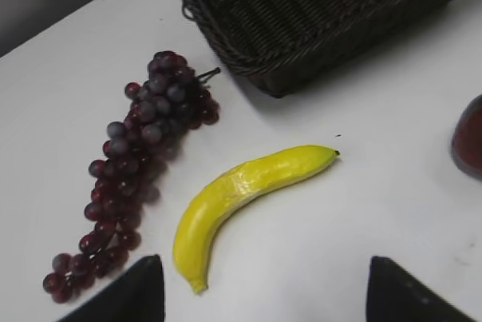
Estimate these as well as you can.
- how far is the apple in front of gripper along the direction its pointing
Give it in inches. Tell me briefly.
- About 8.2in, forward only.
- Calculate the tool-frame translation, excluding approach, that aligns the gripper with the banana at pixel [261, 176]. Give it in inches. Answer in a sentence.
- Shift 0.1in right and 2.1in down.
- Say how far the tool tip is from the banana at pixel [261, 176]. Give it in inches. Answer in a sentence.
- That's about 9.6in.
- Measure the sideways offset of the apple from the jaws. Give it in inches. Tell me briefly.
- 7.0in right.
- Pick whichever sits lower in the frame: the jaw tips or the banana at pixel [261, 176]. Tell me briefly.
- The jaw tips are lower in the frame.
